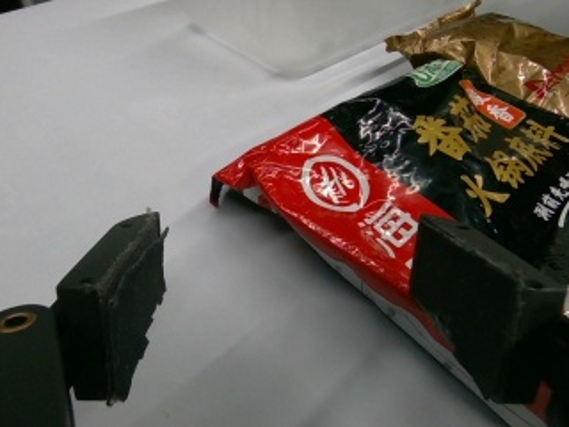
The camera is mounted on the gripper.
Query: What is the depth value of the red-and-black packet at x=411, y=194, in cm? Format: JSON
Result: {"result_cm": 14}
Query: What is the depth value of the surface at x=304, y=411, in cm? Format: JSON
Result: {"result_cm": 12}
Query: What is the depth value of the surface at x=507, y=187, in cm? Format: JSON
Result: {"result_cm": 15}
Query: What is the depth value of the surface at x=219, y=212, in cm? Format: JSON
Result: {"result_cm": 17}
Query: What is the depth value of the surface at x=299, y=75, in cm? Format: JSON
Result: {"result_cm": 25}
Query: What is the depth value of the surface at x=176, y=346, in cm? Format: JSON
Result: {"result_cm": 13}
